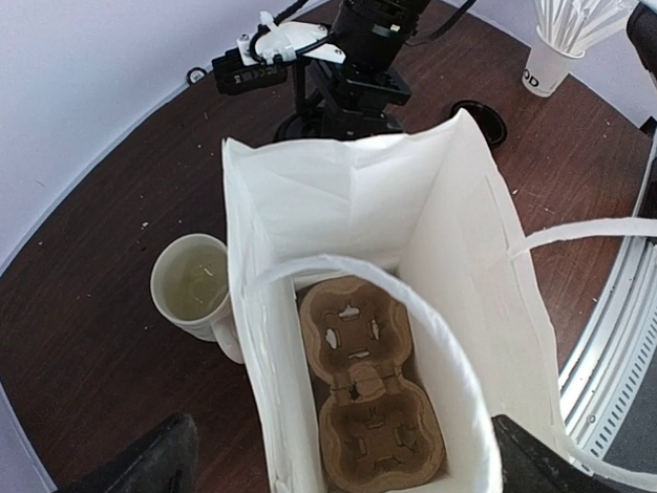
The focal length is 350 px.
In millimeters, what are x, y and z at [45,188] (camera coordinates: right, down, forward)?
(-473, -101, 457)

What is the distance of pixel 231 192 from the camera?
5.40 inches

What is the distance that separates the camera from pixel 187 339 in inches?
14.95

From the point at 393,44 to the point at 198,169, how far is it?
1.090 feet

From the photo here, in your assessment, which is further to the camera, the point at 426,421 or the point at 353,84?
the point at 426,421

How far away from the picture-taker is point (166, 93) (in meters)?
0.547

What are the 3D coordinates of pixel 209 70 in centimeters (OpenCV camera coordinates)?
(-22.3, -32.8, 58.1)

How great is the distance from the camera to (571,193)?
43.2 cm

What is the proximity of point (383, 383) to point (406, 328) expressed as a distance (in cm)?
5.9

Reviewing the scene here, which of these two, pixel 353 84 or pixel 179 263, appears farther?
pixel 179 263

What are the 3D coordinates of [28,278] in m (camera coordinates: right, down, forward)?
(-0.474, 0.046, 0.420)

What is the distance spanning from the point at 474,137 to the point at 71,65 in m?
0.540

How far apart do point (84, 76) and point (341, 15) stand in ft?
1.385

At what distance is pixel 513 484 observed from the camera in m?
0.069

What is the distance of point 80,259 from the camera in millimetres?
426

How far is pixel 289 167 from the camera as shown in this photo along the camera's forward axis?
156 mm

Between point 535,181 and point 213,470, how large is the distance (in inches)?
21.84

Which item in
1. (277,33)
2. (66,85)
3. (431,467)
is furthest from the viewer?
(66,85)

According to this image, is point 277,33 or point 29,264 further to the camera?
point 29,264

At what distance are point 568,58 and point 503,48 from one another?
0.180m

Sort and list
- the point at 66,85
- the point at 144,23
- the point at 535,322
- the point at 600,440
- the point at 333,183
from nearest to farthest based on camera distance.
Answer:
the point at 535,322 < the point at 333,183 < the point at 600,440 < the point at 66,85 < the point at 144,23

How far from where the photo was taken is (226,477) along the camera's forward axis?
31.8 centimetres

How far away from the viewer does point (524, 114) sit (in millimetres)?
489
